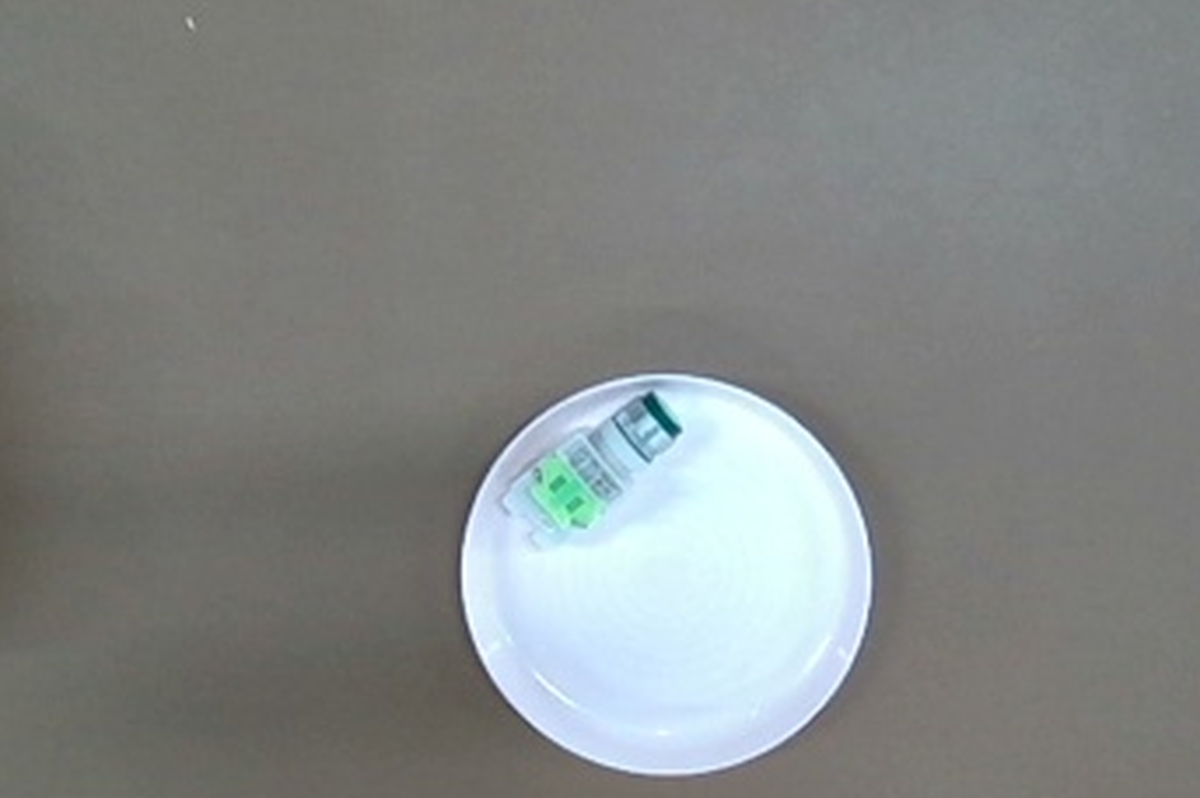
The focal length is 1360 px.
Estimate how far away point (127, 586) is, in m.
0.637
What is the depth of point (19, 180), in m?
0.606
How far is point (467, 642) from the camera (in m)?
0.636
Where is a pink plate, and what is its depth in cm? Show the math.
Pixel: (736, 659)
Opposite edges: (460, 575), (872, 575)
Size in the image = 872 − 460 = 412 px
Actual size ≈ 18.6 cm
Distance from the camera = focal length × actual size ÷ size in the image = 1360 × 18.6 ÷ 412 = 61.4 cm
